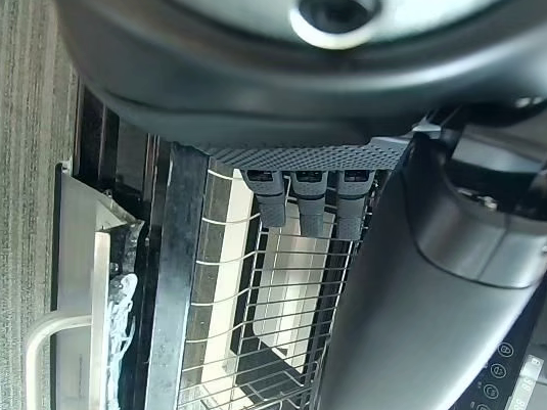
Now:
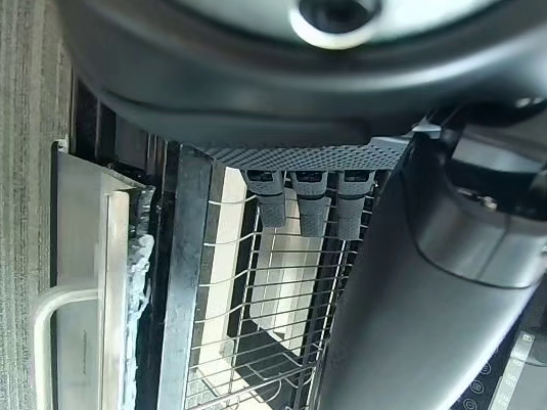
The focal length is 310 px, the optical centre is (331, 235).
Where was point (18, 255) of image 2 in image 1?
[26, 268]
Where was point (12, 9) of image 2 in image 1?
[25, 31]
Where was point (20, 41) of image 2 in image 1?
[33, 61]
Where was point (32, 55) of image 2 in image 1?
[44, 75]
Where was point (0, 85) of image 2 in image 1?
[12, 104]
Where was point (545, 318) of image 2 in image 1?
out of view
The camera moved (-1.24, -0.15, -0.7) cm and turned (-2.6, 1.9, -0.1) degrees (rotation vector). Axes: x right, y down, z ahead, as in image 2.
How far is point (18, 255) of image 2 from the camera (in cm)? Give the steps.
In image 1: (26, 268)
Lens distortion: small
Corrected for the turn = (26, 268) rotated by (2.6, -1.9, 0.1) degrees = (6, 254)
Shift in x = 6 - 18 = -12 px
Pixels from centre = 6 - 331 = -325 px
Depth = (focal length · move right - pixels from centre · move ahead) / shift = (310 · (-1.24) - (-325) · (-0.7)) / (-12) = (-384.4 - 227.5) / (-12) = -611.9 / (-12) = 51.0 cm
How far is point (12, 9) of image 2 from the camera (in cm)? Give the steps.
In image 1: (25, 31)
Lens distortion: too large to triangulate
Estimated depth ≈ 43.0 cm
